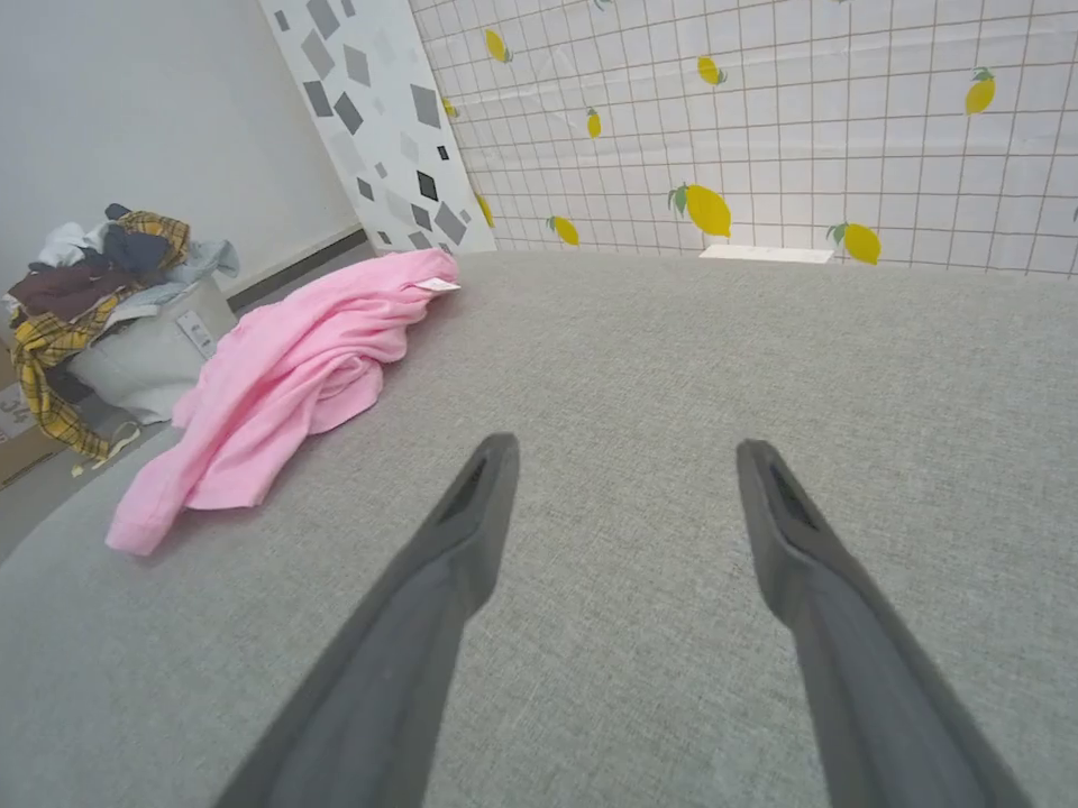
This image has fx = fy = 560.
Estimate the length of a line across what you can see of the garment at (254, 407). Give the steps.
Real size ≈ 27.9 cm
Endpoints: (108, 535), (435, 250)
Apparent size = √((435 − 108)² + (535 − 250)²) = 434 px
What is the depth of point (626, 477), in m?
0.246
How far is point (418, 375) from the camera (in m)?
0.372
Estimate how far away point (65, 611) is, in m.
0.287
